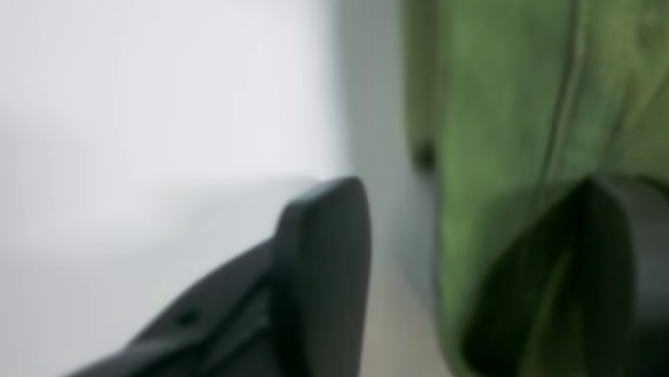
3D dist the point at (x=323, y=107) to the point at (x=215, y=2) ... 2.8 centimeters
estimated depth of the point at (x=239, y=135) ... 13.3 centimeters
dist the point at (x=244, y=60) to the point at (x=239, y=135) ... 1.4 centimeters
real distance the point at (x=13, y=35) to the point at (x=281, y=30) ... 5.3 centimeters
camera range to the point at (x=244, y=60) ... 13.2 centimeters
